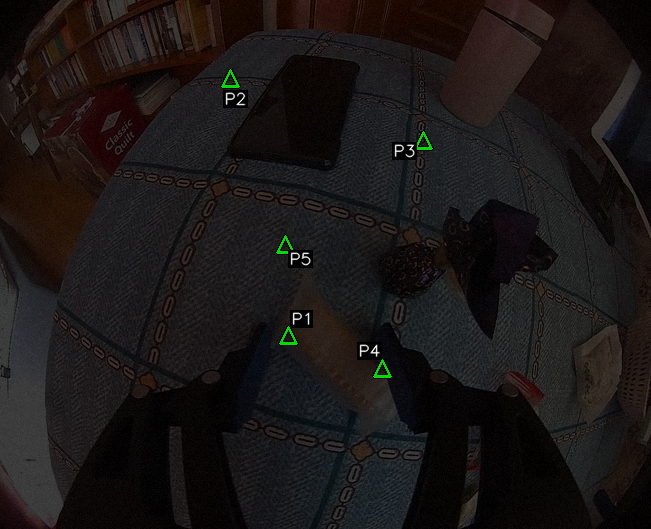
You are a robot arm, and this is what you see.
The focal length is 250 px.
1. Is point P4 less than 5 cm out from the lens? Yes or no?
no
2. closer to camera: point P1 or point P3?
point P1
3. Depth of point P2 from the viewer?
The depth is 19.0 cm.
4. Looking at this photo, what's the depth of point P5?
Close to 13.8 cm.
